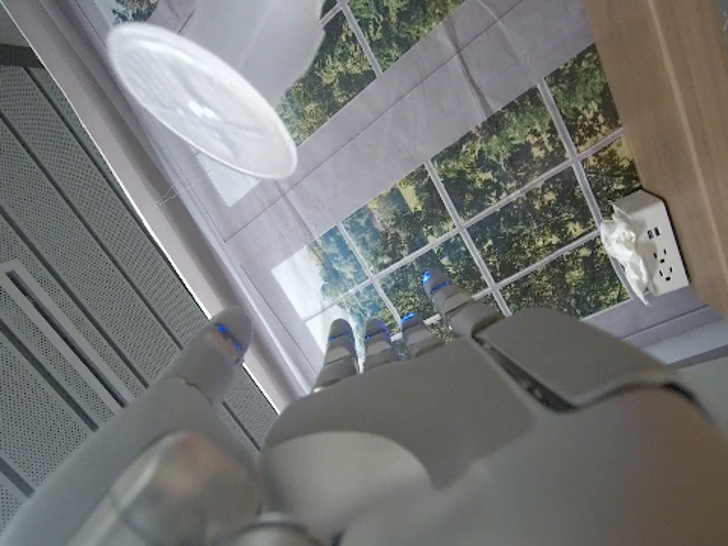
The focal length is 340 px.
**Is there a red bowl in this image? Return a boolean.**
false

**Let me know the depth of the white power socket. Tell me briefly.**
Seen from the camera, the white power socket lies at a depth of 0.492 metres.

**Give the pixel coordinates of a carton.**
I can't see the carton here.

